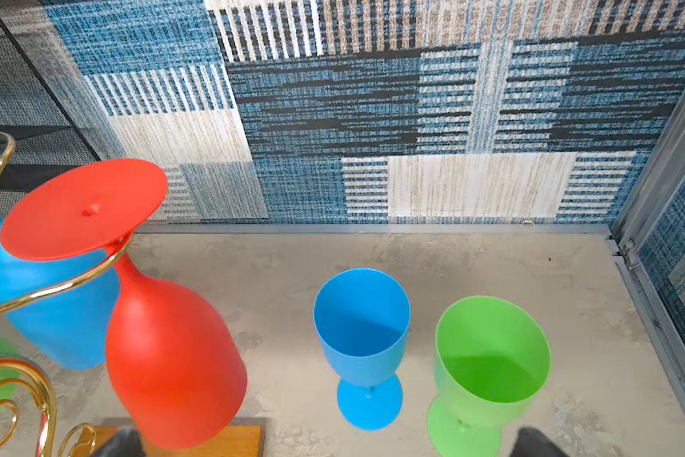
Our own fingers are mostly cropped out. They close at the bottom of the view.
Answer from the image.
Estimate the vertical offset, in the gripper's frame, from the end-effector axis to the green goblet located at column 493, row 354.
Down 15.7 cm.
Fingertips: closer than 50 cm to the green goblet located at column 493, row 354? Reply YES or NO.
YES.
